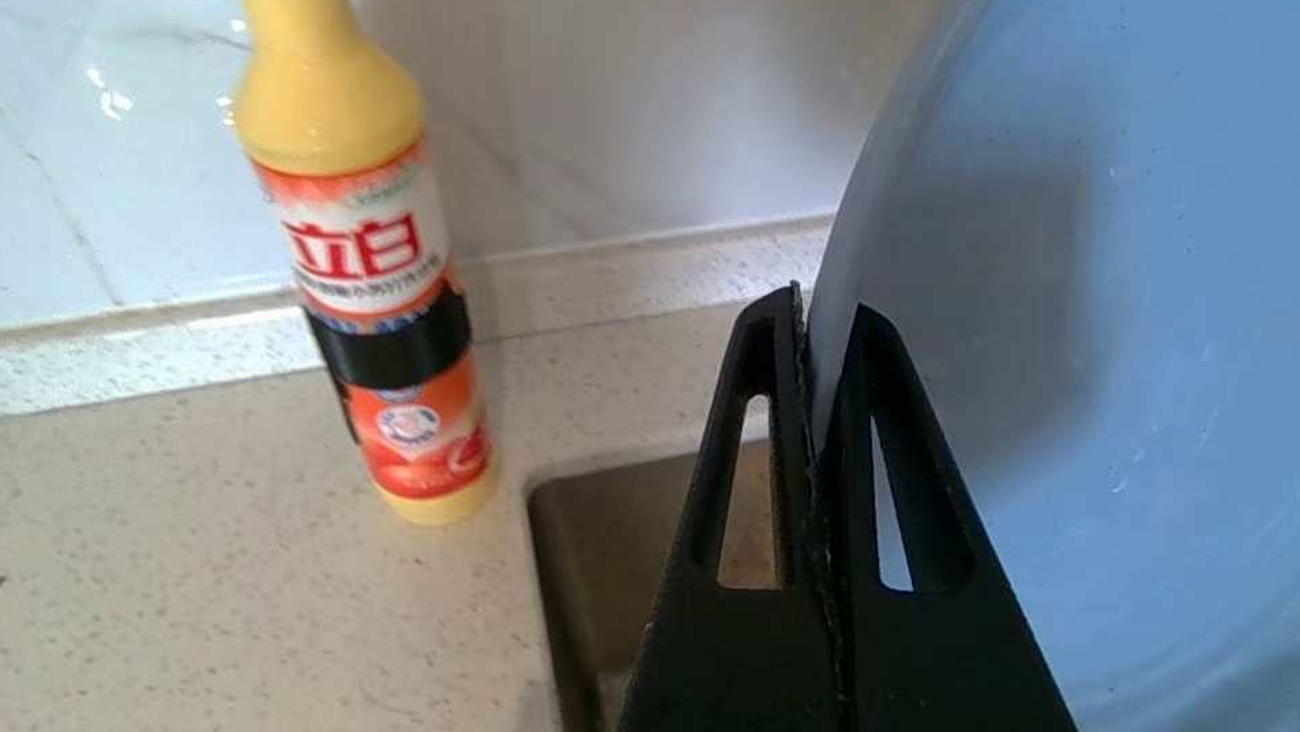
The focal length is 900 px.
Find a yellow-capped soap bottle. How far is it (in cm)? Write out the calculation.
Location: (368, 241)
Edges: (290, 261), (441, 205)
Span in the image = √((441 - 290)² + (261 - 205)²) = 161 px
True span ≈ 5.8 cm
Distance = focal length × true span / span in the image = 900 × 5.8 / 161 = 32.4 cm
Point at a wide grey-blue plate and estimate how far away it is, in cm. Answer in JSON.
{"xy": [1205, 308], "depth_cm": 18.4}
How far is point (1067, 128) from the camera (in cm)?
15.1
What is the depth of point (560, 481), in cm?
43.5
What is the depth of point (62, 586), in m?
0.370
